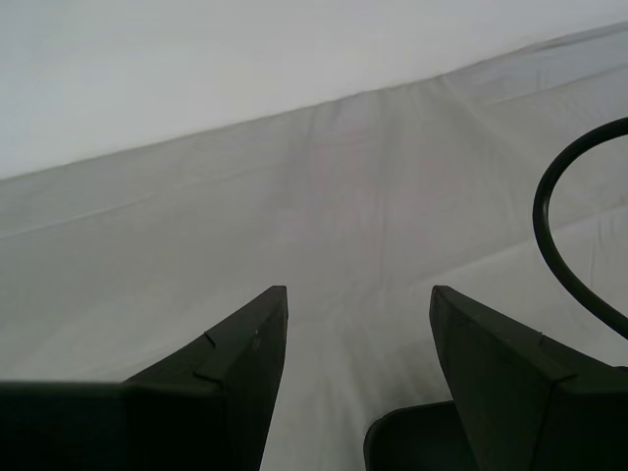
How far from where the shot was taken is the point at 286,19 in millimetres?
296

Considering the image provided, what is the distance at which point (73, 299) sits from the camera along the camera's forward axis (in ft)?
1.03

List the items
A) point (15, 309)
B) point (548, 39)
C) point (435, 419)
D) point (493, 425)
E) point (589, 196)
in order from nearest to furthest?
point (493, 425)
point (435, 419)
point (15, 309)
point (589, 196)
point (548, 39)

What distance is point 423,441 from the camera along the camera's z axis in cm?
26.6

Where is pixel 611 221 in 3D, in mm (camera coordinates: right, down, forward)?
(277, -17, 364)

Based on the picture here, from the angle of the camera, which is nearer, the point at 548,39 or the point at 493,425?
the point at 493,425

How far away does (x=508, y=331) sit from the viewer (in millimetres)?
75

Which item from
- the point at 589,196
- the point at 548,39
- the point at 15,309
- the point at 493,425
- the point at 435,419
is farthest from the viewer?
the point at 548,39

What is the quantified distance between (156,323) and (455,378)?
0.28 meters

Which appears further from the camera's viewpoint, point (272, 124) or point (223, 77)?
point (272, 124)

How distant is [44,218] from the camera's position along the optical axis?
1.114 feet

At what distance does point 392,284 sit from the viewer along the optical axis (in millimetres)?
331

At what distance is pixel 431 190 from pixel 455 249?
62 mm

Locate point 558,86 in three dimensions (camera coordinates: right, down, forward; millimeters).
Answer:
(263, -170, 425)

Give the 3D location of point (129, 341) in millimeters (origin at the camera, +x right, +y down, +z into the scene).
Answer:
(-153, 82, 304)

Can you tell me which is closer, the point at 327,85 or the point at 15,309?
the point at 15,309

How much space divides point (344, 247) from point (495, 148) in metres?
0.19

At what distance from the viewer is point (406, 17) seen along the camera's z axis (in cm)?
33.6

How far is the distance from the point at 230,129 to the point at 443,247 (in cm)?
23.3

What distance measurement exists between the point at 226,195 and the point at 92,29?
0.510ft

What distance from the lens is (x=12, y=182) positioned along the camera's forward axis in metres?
0.35

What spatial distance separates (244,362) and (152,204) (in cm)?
31.9

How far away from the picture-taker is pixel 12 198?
0.34m
